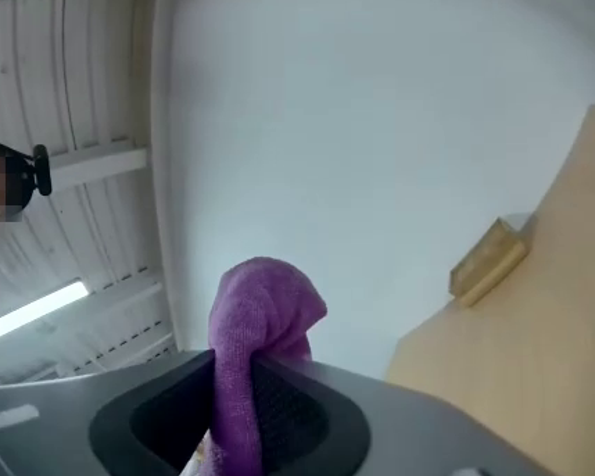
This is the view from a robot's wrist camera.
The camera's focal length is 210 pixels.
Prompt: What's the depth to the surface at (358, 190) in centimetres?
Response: Approximately 72.9 centimetres

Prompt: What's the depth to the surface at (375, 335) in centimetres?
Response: Approximately 89.1 centimetres

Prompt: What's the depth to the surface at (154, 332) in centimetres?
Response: Approximately 271.6 centimetres

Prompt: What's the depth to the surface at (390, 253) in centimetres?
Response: Approximately 74.6 centimetres

